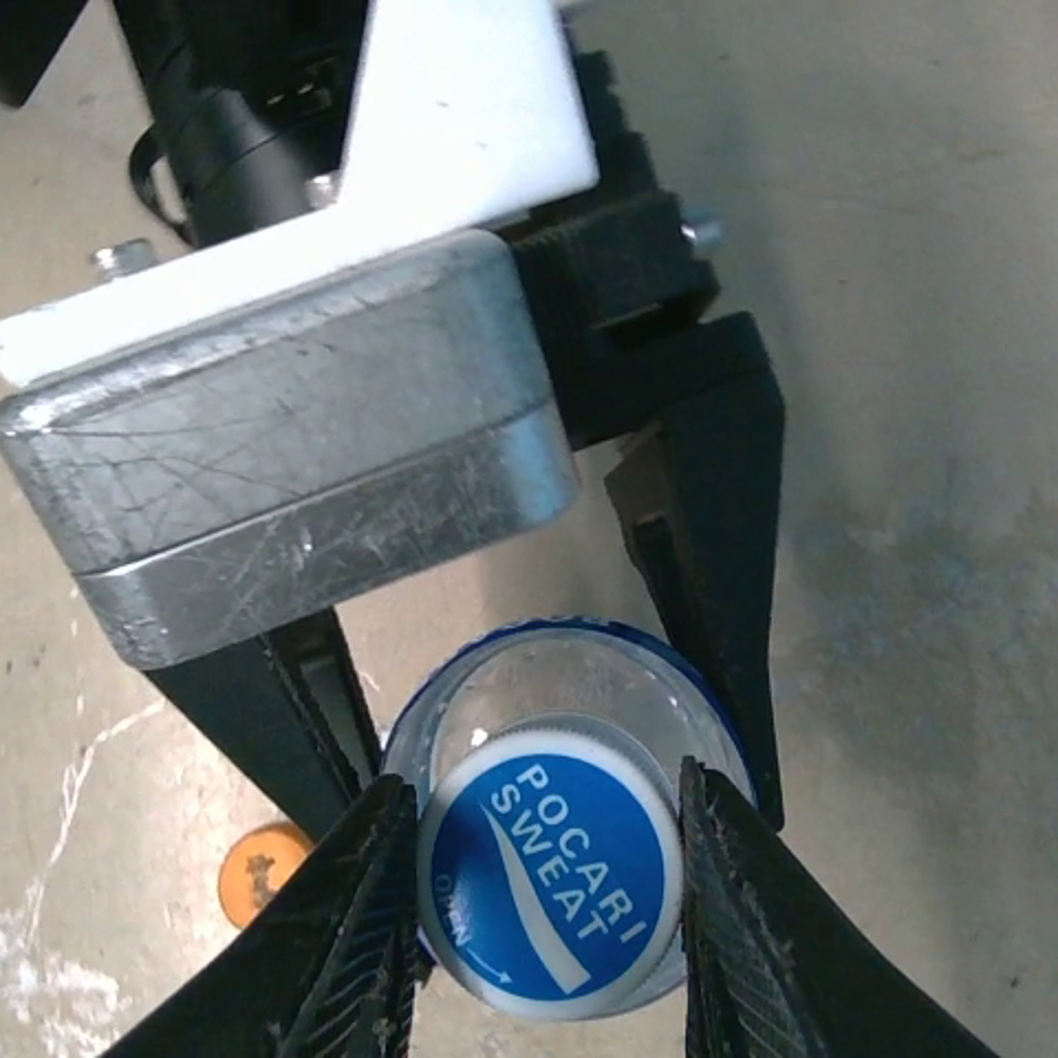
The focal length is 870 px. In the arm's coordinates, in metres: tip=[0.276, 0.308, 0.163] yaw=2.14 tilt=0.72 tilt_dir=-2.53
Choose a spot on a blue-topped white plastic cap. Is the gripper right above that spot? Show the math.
Blue-topped white plastic cap: pixel (560, 867)
Where the gripper would land: (549, 818)
Gap right in the picture ≈ 0.002 m
Gap up in the picture ≈ -0.005 m
Picture right, in the arm's axes = (cos(yaw), sin(yaw)) = (cos(2.14), sin(2.14)) = (-0.539, 0.842)
Picture up, in the arm's axes = (-sin(yaw), cos(yaw)) = (-0.842, -0.539)
Move = gap right · picture right + gap up · picture up = 0.002 · (-0.539, 0.842) + (-0.005) · (-0.842, -0.539) = (0.003, 0.004) m
Target = tip + move = (0.276, 0.308) + (0.003, 0.004) = (0.279, 0.312) m
Length of the move = √(0.003² + 0.004²) = 0.005 m
Lined up (within 0.02 m)? 0.005 < 0.02, so yes
